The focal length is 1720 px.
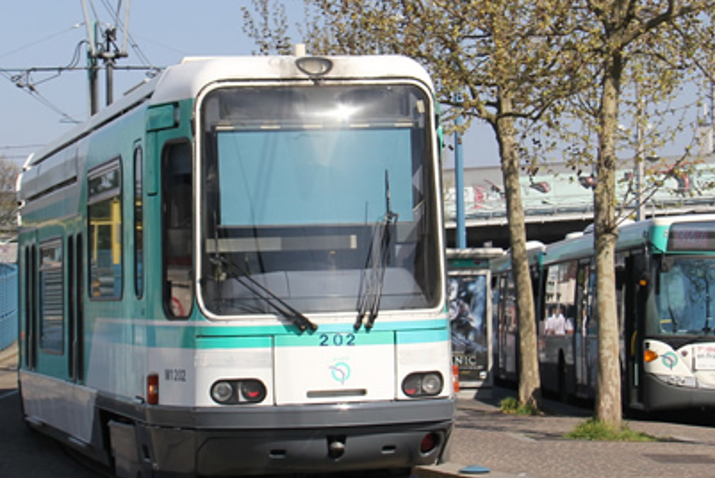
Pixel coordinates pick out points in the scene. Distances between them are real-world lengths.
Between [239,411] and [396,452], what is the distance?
1207 mm

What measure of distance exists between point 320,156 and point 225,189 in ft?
2.43

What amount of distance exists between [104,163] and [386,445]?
3.79m

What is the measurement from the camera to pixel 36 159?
64.9ft

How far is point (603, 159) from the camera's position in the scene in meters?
19.2

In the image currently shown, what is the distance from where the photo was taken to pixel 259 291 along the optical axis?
39.8ft

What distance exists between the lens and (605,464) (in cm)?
1628

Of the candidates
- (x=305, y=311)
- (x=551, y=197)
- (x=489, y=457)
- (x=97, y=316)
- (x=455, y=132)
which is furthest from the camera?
(x=551, y=197)

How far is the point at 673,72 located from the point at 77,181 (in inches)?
278

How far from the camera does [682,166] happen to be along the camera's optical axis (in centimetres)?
1975

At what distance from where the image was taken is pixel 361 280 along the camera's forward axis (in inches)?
485

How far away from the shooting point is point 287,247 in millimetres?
12261

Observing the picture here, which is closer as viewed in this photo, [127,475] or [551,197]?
[127,475]

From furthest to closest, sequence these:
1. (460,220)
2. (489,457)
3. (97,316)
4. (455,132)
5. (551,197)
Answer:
(551,197) → (460,220) → (455,132) → (489,457) → (97,316)

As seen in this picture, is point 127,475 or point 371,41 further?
point 371,41

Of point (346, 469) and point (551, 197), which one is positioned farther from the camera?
point (551, 197)

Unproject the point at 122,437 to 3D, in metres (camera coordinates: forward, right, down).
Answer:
(13.65, -1.88, 1.59)

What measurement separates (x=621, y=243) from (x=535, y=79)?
5771 millimetres

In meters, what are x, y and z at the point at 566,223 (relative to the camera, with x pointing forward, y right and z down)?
(78.63, 9.37, -0.69)

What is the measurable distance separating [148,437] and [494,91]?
1048 cm

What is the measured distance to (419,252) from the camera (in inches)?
493

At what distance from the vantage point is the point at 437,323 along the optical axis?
12.5 m

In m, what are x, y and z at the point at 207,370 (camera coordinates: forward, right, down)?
(11.97, -1.04, 0.91)
